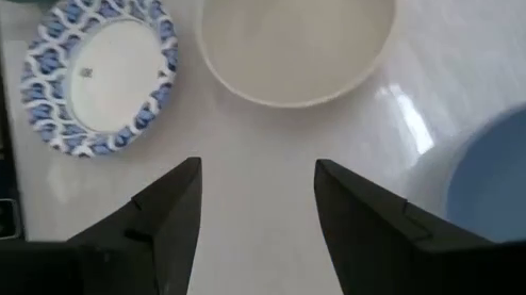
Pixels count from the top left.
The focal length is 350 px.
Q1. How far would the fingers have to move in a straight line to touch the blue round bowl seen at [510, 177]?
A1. About 234mm.

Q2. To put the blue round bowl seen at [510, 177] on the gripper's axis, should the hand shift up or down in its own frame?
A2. Down.

